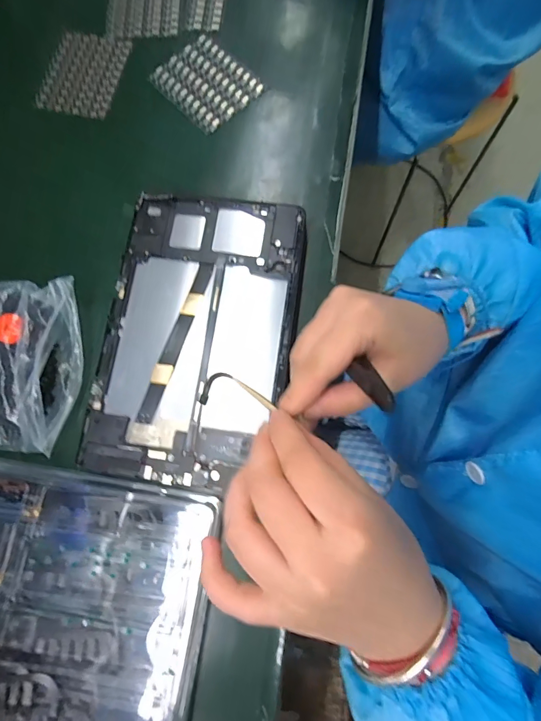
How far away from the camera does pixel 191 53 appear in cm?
40.1

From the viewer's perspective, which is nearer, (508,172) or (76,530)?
(76,530)

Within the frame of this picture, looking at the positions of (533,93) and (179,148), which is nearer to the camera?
(179,148)

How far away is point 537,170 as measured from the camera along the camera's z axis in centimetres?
130.6

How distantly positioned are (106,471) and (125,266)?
168mm

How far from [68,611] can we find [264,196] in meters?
0.375

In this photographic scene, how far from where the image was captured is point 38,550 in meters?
0.272

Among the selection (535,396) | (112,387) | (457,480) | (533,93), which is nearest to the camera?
(535,396)

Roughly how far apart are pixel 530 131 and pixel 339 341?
1550 mm

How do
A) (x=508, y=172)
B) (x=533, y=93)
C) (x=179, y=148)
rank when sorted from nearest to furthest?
(x=179, y=148) → (x=533, y=93) → (x=508, y=172)

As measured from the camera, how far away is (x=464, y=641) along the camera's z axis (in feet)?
0.612

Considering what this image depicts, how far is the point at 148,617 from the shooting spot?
0.262 metres

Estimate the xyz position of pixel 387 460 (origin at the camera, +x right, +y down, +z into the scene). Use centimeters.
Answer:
(13.9, 11.9, 44.9)

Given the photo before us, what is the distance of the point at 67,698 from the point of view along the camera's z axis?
250 mm

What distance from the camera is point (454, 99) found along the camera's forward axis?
0.595 metres

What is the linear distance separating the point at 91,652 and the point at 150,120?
17.82 inches

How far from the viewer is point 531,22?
0.487m

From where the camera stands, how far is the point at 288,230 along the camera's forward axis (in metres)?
0.325

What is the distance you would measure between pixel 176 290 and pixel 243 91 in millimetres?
233

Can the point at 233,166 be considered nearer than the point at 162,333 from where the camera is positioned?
No

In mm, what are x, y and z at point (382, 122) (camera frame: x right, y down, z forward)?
(184, -390, 621)

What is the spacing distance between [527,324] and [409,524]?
24.2 centimetres

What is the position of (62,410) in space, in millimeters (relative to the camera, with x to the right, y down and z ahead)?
(-177, 42, 324)
